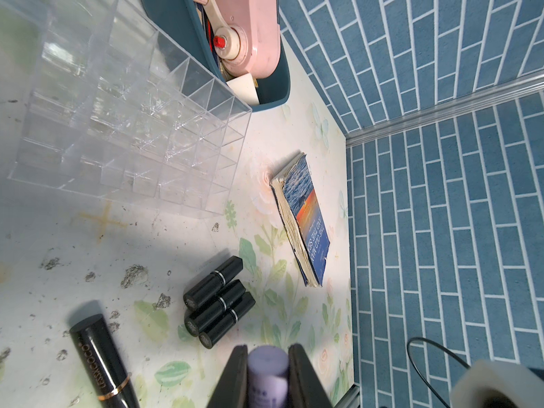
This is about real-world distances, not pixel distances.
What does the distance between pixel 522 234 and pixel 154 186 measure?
75.1 centimetres

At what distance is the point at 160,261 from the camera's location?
21.0cm

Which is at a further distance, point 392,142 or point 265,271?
point 392,142

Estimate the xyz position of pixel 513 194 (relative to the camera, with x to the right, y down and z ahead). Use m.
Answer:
(0.571, -0.020, 0.555)

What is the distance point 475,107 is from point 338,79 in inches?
14.75

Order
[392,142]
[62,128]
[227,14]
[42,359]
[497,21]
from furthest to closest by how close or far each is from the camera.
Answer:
1. [392,142]
2. [497,21]
3. [227,14]
4. [62,128]
5. [42,359]

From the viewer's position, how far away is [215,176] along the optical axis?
281 mm

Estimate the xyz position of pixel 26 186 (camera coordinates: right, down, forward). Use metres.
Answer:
(-0.158, -0.010, 0.145)

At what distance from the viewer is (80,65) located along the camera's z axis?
17.8 cm

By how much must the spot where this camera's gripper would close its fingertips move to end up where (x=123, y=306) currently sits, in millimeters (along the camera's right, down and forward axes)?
(-119, 22, 88)

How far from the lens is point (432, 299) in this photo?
584 mm

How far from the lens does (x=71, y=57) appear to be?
0.574 feet

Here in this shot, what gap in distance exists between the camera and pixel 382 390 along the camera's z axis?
59.2 centimetres

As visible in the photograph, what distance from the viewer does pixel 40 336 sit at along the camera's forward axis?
13.9 cm

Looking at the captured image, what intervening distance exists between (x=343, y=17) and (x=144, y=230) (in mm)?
529

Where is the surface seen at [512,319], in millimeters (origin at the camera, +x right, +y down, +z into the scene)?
(529, 236, 498)

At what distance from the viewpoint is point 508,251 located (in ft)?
1.744

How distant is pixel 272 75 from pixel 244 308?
29.0cm

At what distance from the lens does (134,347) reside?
182 mm

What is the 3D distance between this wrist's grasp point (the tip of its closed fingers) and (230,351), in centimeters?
21.2

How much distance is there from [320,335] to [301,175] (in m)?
0.312

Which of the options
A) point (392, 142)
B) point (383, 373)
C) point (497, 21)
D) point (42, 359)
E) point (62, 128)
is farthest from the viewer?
point (392, 142)

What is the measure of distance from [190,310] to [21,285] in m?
0.129

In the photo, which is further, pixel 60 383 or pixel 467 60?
pixel 467 60

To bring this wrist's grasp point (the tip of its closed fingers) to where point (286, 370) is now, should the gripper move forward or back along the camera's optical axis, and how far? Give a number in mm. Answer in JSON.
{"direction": "back", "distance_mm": 17}

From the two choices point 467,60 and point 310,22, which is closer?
point 310,22

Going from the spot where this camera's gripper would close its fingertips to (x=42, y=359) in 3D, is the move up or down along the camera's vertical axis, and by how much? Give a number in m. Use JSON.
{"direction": "down", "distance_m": 0.037}
